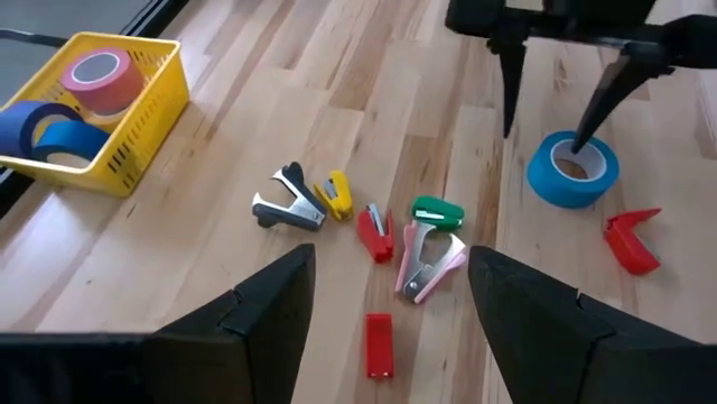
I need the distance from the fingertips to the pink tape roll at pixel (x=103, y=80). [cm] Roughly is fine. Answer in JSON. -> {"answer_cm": 34}
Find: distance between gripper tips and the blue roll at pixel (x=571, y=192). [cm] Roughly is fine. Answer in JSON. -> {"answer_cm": 23}
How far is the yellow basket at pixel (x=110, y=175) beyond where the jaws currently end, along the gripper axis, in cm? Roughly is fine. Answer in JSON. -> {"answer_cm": 18}
